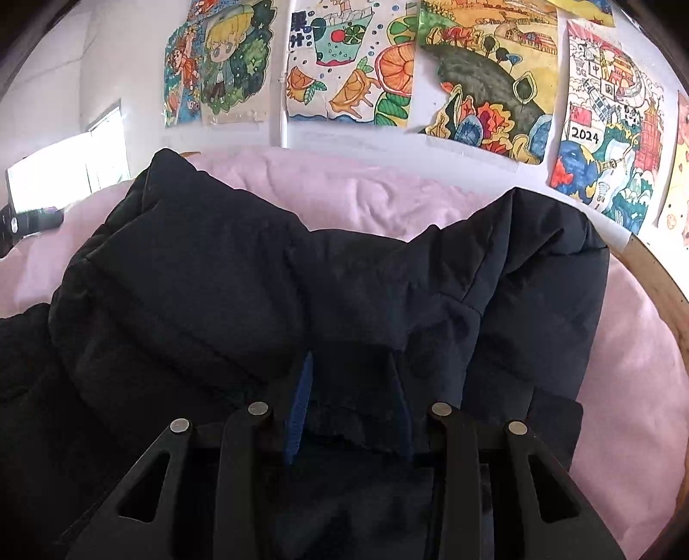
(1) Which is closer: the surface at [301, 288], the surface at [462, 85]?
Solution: surface at [301, 288]
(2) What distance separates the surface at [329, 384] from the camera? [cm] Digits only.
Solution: 11.7
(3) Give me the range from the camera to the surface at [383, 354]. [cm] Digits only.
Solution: 11.8
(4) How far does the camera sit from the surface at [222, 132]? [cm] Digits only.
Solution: 55.5
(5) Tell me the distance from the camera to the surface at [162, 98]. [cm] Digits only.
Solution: 54.0
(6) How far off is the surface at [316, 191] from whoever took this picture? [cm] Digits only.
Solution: 33.6
